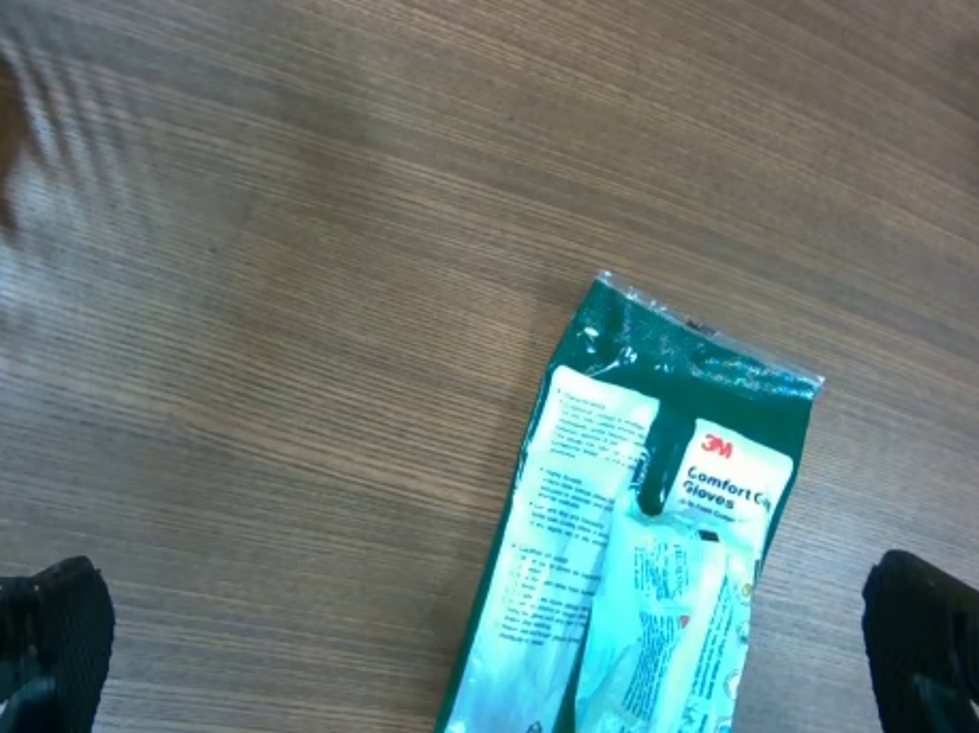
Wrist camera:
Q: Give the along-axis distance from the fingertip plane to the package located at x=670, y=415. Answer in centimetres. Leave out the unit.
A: 20.0
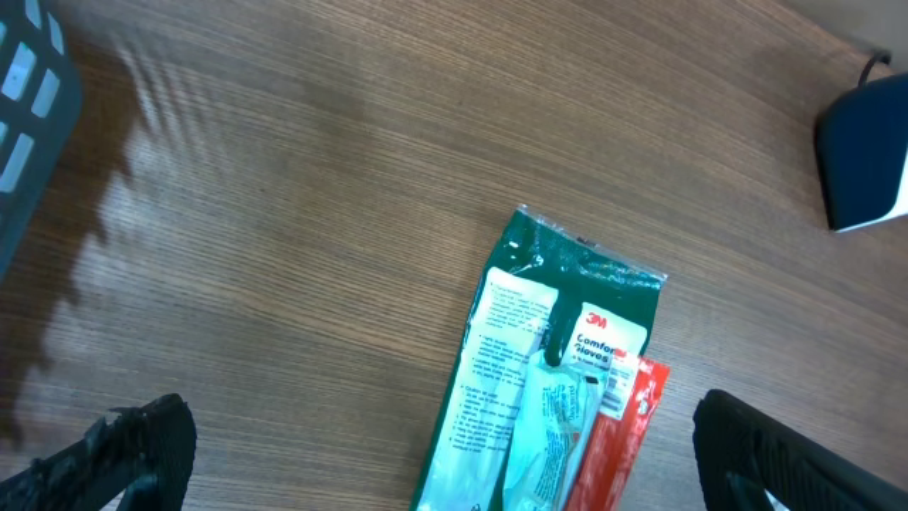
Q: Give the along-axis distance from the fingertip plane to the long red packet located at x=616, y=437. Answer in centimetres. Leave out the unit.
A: 15.4
